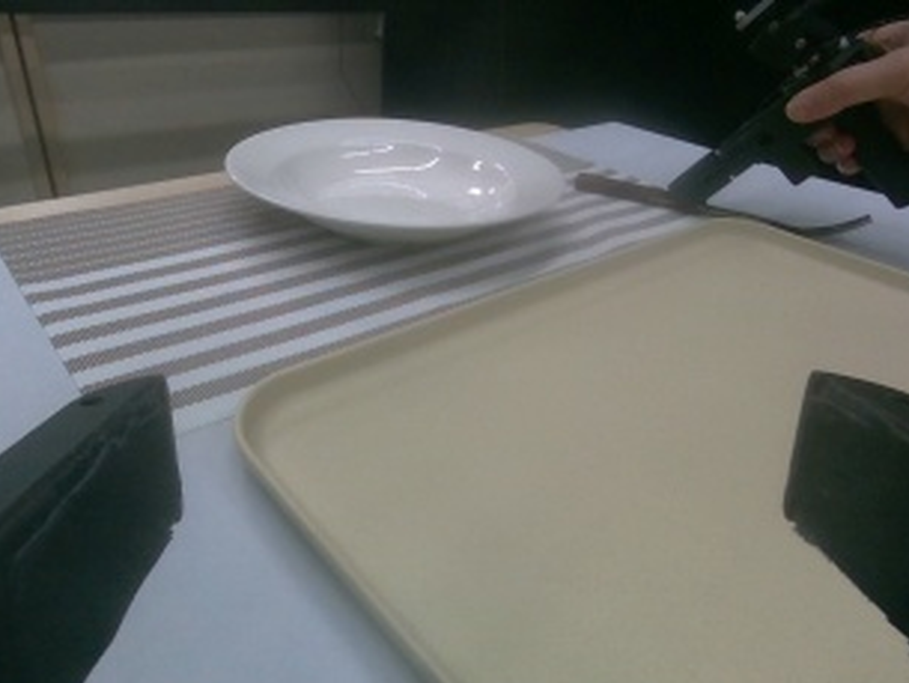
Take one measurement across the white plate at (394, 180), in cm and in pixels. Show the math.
Actual span ≈ 20.2 cm
Edges: (233, 180), (564, 180)
Span in the image = 564 − 233 = 331 px
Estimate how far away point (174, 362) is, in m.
0.276
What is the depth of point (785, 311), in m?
0.345
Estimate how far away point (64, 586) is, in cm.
6.6
